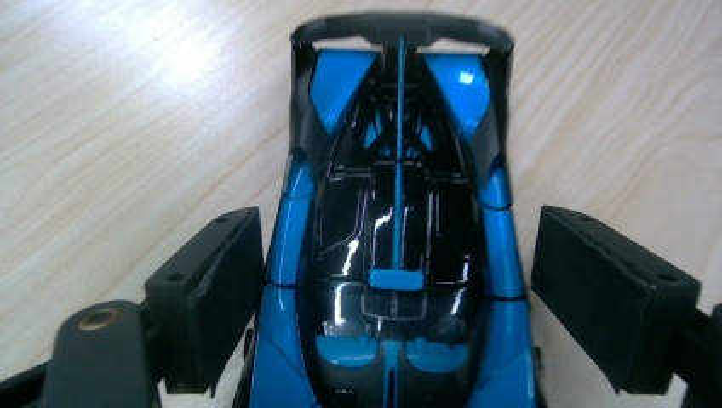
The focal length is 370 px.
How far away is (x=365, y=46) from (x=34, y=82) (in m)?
0.147

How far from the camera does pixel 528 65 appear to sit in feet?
0.508

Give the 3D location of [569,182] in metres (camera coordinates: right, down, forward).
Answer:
(0.073, -0.008, 0.129)

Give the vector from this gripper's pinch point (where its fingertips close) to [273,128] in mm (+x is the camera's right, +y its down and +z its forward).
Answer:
(-43, -36, 27)

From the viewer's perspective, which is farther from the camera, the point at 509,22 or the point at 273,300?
the point at 509,22

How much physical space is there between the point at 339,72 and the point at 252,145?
0.191 ft

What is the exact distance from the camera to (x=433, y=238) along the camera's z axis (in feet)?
0.265

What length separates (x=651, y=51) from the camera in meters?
0.158

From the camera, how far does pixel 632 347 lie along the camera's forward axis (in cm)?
6.3

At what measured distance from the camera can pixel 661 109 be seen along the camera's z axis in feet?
0.472

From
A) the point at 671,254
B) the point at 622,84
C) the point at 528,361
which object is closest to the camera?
the point at 528,361

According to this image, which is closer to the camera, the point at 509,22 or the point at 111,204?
the point at 111,204

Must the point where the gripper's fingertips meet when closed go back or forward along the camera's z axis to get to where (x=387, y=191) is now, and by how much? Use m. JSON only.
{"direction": "back", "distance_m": 0.030}

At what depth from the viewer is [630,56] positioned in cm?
15.7

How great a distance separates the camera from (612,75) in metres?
0.152

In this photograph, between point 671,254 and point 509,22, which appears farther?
point 509,22

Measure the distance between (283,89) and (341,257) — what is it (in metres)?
0.093

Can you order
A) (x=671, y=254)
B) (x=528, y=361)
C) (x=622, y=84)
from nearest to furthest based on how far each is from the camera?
(x=528, y=361) < (x=671, y=254) < (x=622, y=84)

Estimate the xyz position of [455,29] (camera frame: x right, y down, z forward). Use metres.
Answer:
(0.024, -0.045, 0.094)

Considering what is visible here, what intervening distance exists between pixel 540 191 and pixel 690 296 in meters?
0.073

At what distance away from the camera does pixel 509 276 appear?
0.252 feet

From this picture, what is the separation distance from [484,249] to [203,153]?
10.5 cm

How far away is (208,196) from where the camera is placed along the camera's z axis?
127 millimetres

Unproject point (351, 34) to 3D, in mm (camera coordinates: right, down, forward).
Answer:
(-3, -44, 95)

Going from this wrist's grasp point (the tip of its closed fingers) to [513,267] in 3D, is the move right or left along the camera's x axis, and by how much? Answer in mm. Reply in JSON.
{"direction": "right", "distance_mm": 22}

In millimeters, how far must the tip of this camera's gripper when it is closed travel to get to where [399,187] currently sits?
32

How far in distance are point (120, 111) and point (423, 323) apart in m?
0.141
